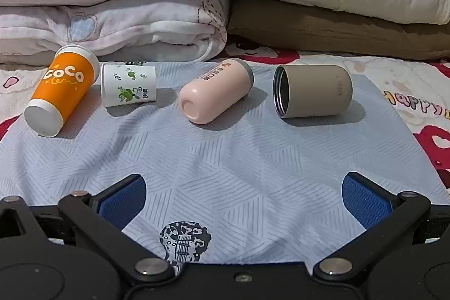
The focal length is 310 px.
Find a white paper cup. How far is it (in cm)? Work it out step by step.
Location: (124, 85)
Endpoints: (128, 64), (128, 103)
Span in pixels = 103 - 64 = 39 px
Real span ≈ 5.6 cm
Distance = focal length · real span / span in pixels = 310 · 5.6 / 39 = 44.5 cm
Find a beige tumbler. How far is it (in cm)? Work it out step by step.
Location: (305, 90)
Endpoints: (311, 64), (314, 116)
Span in pixels = √((314 - 311)² + (116 - 64)²) = 52 px
Real span ≈ 7.2 cm
Distance = focal length · real span / span in pixels = 310 · 7.2 / 52 = 42.9 cm
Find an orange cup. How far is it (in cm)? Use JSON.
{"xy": [73, 69], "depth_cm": 40.5}
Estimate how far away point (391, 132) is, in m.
0.437
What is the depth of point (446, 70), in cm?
66.9
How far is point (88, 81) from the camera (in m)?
0.435
